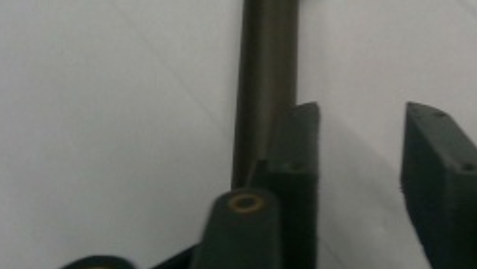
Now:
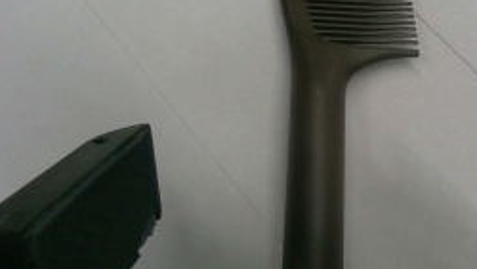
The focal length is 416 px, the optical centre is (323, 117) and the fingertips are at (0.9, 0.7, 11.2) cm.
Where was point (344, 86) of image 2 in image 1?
out of view
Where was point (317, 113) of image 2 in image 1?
[269, 12]
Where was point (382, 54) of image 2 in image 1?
out of view
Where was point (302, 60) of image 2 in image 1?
out of view
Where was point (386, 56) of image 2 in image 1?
out of view
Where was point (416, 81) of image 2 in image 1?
out of view
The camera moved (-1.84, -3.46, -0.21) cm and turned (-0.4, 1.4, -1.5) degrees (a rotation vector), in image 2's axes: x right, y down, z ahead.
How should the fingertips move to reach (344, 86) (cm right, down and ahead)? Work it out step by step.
Same point in image 1: out of view, so can't triangulate
Depth by eye ≈ 14.5 cm
Right of the camera = (x - centre x) × depth / focal length = (344 - 323) × 14.5 / 416 = 0.7 cm
Down from the camera = (y - centre y) × depth / focal length = (86 - 117) × 14.5 / 416 = -1.1 cm
Offset = (right, down, depth) - fingertips = (0.7, -1.1, 14.5) - (0.9, 0.7, 11.2) = (-0.2, -1.8, 3.3) cm
Is that point where the fingertips would close? no
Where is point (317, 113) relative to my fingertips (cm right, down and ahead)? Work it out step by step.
Same point in image 1: (269, 12)
Lens distortion: small
Corrected for the turn = (269, 12) rotated by (0.4, -1.4, 1.5) degrees = (261, 7)
Parallax in y = 7 - 113 = -106 px
Pixels from centre = 7 - 117 = -110 px
Depth = (focal length × move down - pixels from centre × move ahead) / parallax = (416 × (-3.46) - (-110) × (-0.21)) / (-106) = (-1439.36 - 23.1) / (-106) = -1462.46 / (-106) = 13.8 cm
Right of the camera = (x - centre x) × depth / focal length = (317 - 323) × 13.8 / 416 = -0.2 cm
Down from the camera = (y - centre y) × depth / focal length = (113 - 117) × 13.8 / 416 = -0.1 cm
Offset = (right, down, depth) - fingertips = (-0.2, -0.1, 13.8) - (0.9, 0.7, 11.2) = (-1.1, -0.8, 2.6) cm
Is that point where the fingertips would close? no
